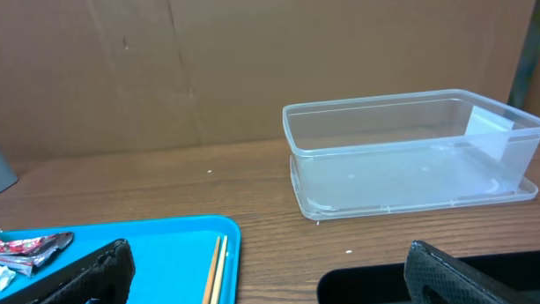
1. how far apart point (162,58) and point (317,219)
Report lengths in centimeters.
42.9 cm
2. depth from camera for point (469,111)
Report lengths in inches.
18.7 in
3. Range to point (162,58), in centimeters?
56.2 cm
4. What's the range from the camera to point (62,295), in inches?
2.5 in
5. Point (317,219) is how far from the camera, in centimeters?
38.5 cm
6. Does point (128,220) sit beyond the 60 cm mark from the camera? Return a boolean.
false
